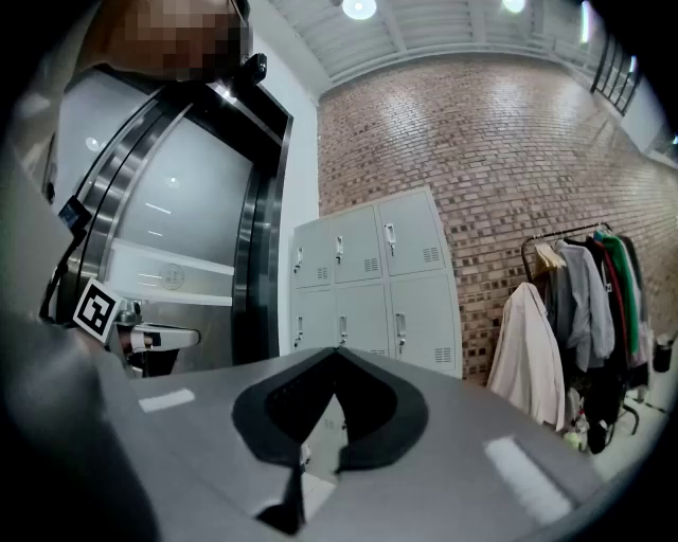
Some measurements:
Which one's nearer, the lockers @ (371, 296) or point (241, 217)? lockers @ (371, 296)
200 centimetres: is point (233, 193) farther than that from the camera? no
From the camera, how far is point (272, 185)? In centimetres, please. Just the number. 119.4
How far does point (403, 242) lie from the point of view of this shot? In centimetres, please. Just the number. 73.8
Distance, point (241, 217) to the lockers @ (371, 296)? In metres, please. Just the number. 1.116
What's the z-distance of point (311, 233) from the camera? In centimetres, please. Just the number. 103.6
